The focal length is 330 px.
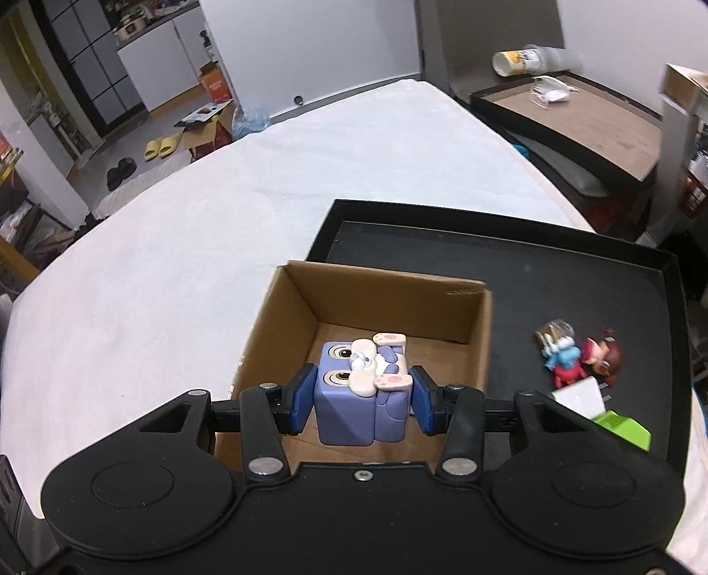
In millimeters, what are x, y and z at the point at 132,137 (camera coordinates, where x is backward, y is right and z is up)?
(-1924, -1846, 1235)

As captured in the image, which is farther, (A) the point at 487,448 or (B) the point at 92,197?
(B) the point at 92,197

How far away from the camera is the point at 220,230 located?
0.439 m

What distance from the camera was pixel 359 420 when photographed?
0.405 ft

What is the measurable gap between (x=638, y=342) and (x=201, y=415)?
0.375 meters

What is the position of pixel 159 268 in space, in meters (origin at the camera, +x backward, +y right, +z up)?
(-0.426, -0.308, 0.037)

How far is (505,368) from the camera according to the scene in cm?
27.7

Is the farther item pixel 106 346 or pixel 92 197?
pixel 92 197

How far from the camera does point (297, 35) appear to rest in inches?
43.45

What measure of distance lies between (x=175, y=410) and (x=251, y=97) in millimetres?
1597

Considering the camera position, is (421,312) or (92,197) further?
(92,197)

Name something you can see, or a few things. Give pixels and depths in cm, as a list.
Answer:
- green block (624, 427): 18.0 cm
- white block (578, 396): 23.0 cm
- purple block toy (361, 389): 11.9 cm
- open cardboard box (381, 305): 26.2 cm

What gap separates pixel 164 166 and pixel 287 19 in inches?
39.24

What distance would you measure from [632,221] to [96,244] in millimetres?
1216

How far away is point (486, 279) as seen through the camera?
32.4 cm

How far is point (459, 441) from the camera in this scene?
6.6cm

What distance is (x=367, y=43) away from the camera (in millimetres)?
1235

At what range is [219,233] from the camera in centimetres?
43.7
